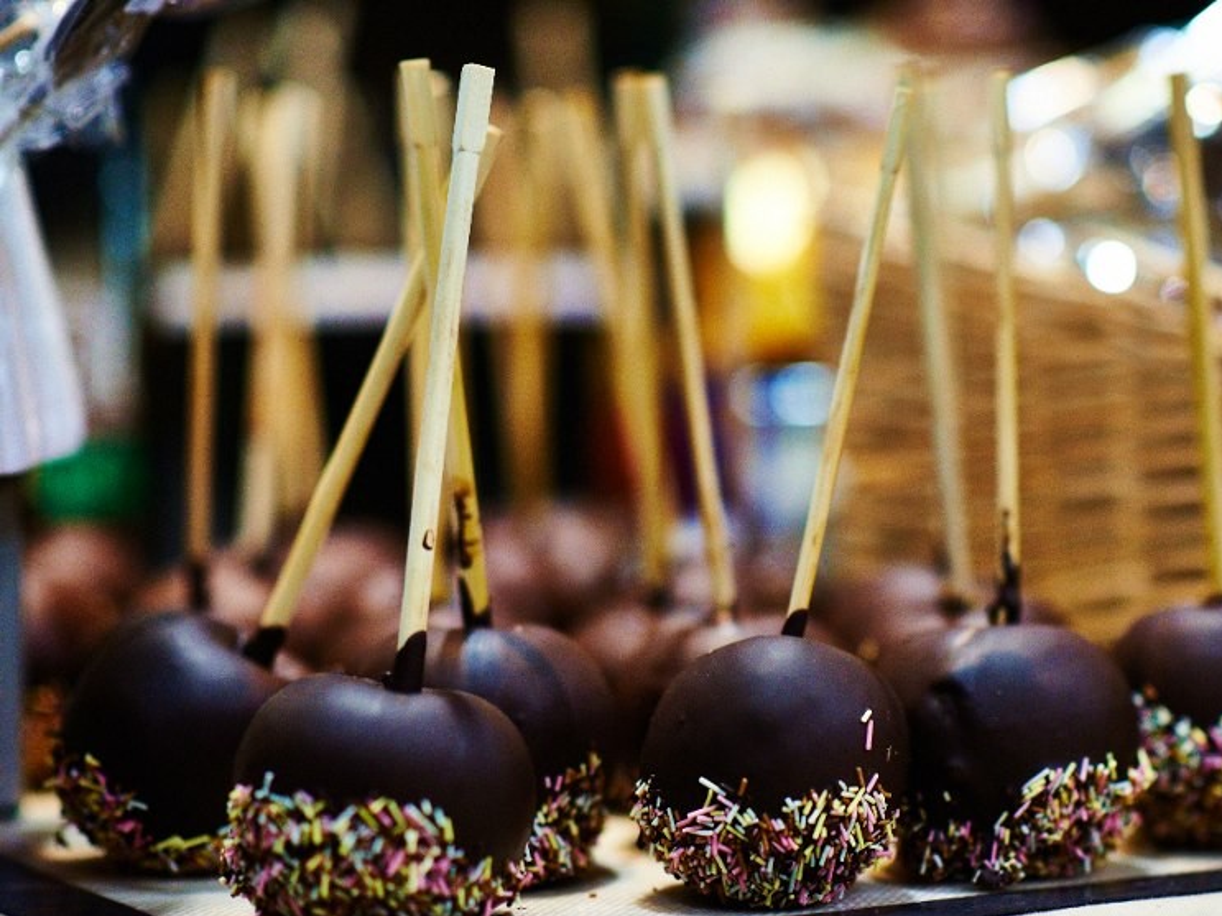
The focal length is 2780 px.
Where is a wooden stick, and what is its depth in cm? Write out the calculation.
Position in the image: (441, 375)
Endpoints: (407, 691), (476, 69)
Apparent size = sqrt((476 - 407)**2 + (691 - 69)**2) = 626 px
Physical size ~ 14.1 cm
Distance = focal length * physical size / apparent size = 2780 * 14.1 / 626 = 62.6 cm
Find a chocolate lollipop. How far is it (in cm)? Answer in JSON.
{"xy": [388, 744], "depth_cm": 60.7}
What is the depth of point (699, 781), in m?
0.641
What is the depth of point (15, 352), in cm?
73.4
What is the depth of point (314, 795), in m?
0.606
